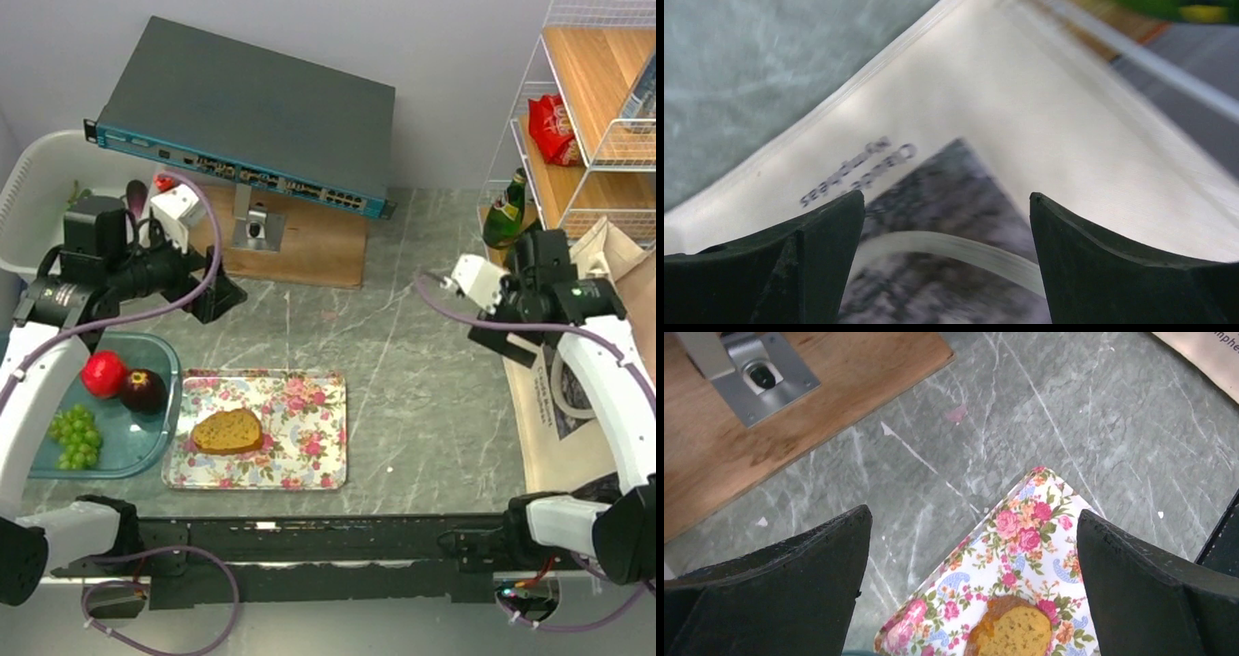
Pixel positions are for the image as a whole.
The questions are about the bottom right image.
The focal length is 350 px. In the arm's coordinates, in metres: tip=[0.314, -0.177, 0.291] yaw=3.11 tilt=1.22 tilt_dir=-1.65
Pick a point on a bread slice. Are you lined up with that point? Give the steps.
Bread slice: at (1013, 636)
Spot straight below the gripper: (948, 562)
Gap right in the picture: about 0.074 m
Gap up in the picture: about -0.077 m
Picture right, in the arm's axes = (cos(yaw), sin(yaw)) = (cos(3.11), sin(3.11)) = (-1.000, 0.032)
Picture up, in the arm's axes = (-sin(yaw), cos(yaw)) = (-0.032, -1.000)
Move = gap right * picture right + gap up * picture up = 0.074 * (-1.000, 0.032) + (-0.077) * (-0.032, -1.000) = (-0.072, 0.079) m
Goal = tip + move = (0.314, -0.177) + (-0.072, 0.079) = (0.242, -0.098) m
Length of the move = sqrt((-0.072)^2 + 0.079^2) = 0.107 m
Lined up (within 0.02 m)? 0.107 >= 0.02, so no
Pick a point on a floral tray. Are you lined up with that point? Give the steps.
Floral tray: at (1026, 520)
Spot straight below the gripper: (948, 562)
Gap right in the picture: about 0.095 m
Gap up in the picture: about 0.055 m
Picture right, in the arm's axes = (cos(yaw), sin(yaw)) = (cos(3.11), sin(3.11)) = (-1.000, 0.032)
Picture up, in the arm's axes = (-sin(yaw), cos(yaw)) = (-0.032, -1.000)
Move = gap right * picture right + gap up * picture up = 0.095 * (-1.000, 0.032) + 0.055 * (-0.032, -1.000) = (-0.097, -0.052) m
Goal = tip + move = (0.314, -0.177) + (-0.097, -0.052) = (0.217, -0.229) m
Length of the move = sqrt((-0.097)^2 + (-0.052)^2) = 0.110 m
Lined up (within 0.02 m)? 0.110 >= 0.02, so no
